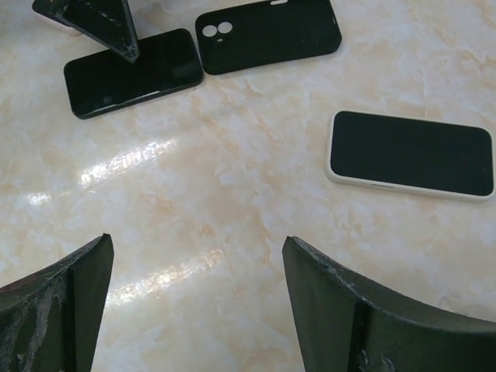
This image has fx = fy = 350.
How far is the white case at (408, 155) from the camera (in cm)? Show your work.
Physical size ≈ 14.8 cm
Edges: (330, 145), (494, 167)
Size in the image = √((494 − 330)² + (167 − 145)²) = 165 px
Distance = focal length × physical size / size in the image = 350 × 14.8 / 165 = 31.4 cm
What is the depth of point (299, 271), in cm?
12.7
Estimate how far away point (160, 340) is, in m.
0.312
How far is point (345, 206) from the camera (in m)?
0.331
